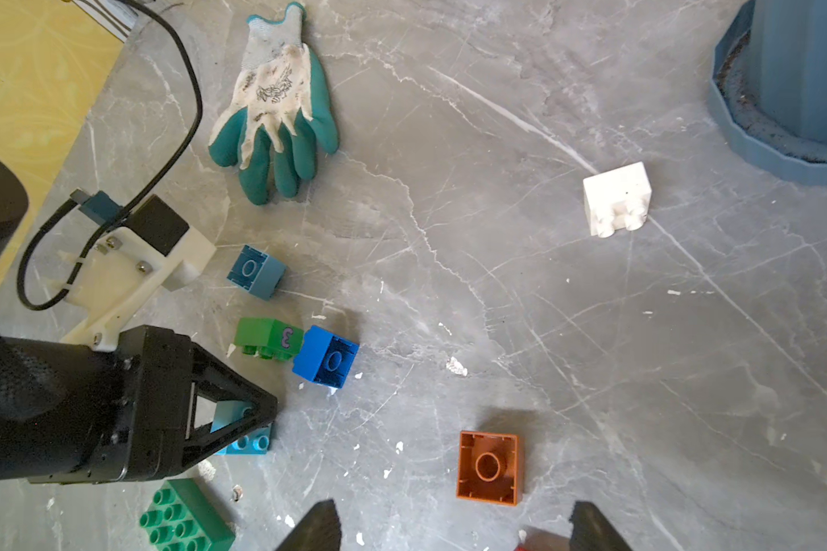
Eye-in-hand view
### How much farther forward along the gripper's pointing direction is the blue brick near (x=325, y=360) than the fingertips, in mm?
150 millimeters.

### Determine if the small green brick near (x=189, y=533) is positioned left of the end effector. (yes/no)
Yes.

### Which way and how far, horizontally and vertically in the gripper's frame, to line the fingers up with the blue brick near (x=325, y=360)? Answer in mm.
Left 81 millimeters, down 57 millimeters.

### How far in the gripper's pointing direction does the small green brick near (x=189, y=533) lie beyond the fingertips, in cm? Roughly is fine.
10 centimeters.

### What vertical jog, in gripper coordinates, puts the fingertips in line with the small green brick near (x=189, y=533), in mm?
Down 150 millimeters.

